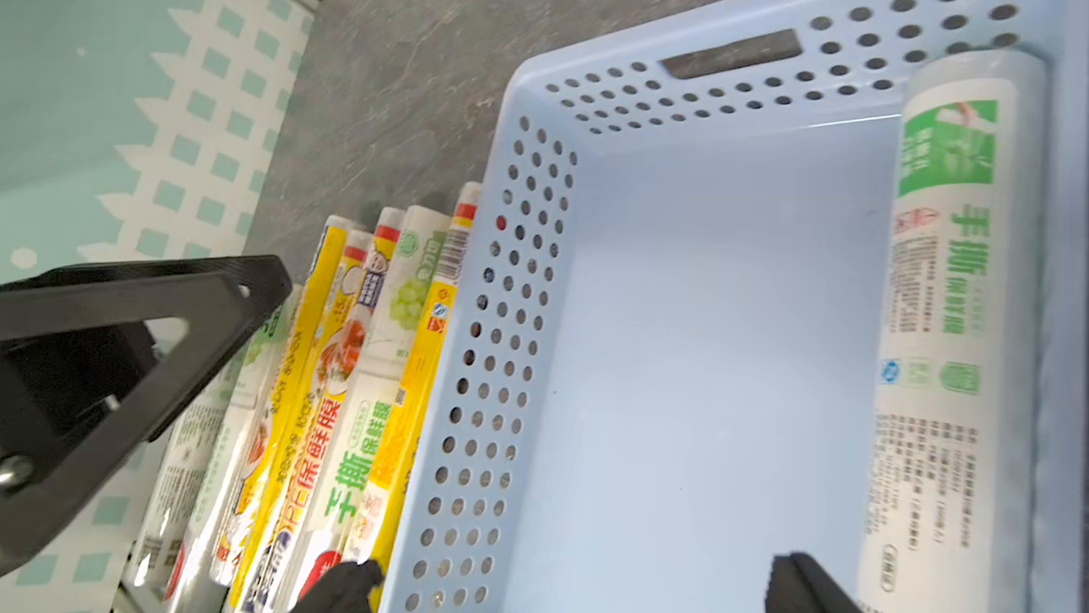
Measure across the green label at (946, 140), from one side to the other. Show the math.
True size ≈ 3.0 cm
Edge pixels: (941, 106), (953, 183)
Size in the image = √((953 - 941)² + (183 - 106)²) = 78 px
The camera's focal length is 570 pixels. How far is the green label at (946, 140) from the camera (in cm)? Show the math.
Depth = focal length · true size / size in the image = 570 · 3.0 / 78 = 21.9 cm
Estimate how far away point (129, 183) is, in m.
0.706
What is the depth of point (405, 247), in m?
0.426
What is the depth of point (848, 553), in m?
0.237
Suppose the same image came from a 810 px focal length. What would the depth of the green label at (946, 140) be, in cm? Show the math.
Depth = focal length · true size / size in the image = 810 · 3.0 / 78 = 31.2 cm
